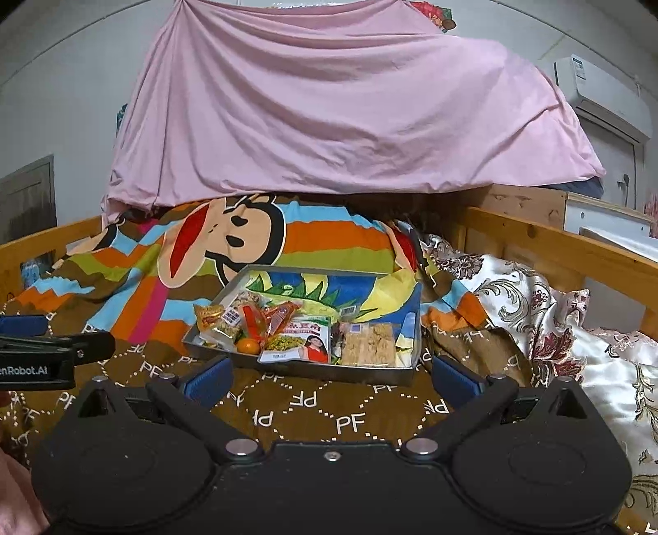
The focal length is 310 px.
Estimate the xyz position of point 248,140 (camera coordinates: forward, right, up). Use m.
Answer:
(0.833, -0.254, 0.434)

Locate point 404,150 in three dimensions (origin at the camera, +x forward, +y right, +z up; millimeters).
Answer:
(712, 182, 337)

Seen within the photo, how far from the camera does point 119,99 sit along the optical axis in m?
0.938

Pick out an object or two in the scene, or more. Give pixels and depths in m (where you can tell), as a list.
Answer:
- floral quilt [535, 313]: 0.352 m
- clear cracker pack [368, 344]
- small orange fruit [249, 346]: 0.417 m
- shallow metal tray [296, 371]: 0.398 m
- white-green packet [300, 344]: 0.417 m

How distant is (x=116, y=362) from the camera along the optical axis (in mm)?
374

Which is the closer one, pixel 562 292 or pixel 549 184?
pixel 562 292

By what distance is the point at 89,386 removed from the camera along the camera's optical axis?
0.067 m

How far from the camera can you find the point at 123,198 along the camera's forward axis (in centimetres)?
76.8

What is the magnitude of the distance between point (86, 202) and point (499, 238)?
1.617 m

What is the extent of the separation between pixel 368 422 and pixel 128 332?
1.389ft

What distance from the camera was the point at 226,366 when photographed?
11.7cm

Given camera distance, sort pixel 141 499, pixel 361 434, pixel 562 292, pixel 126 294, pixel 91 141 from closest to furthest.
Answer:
pixel 141 499, pixel 361 434, pixel 562 292, pixel 126 294, pixel 91 141

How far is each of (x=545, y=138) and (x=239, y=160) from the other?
0.873m

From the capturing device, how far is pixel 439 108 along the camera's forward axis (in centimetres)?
66.1

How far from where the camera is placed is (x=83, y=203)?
106.3 cm

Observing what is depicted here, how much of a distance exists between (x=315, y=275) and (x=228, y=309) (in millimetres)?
211

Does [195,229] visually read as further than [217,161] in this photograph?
No

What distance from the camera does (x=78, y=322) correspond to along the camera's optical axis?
0.396 m
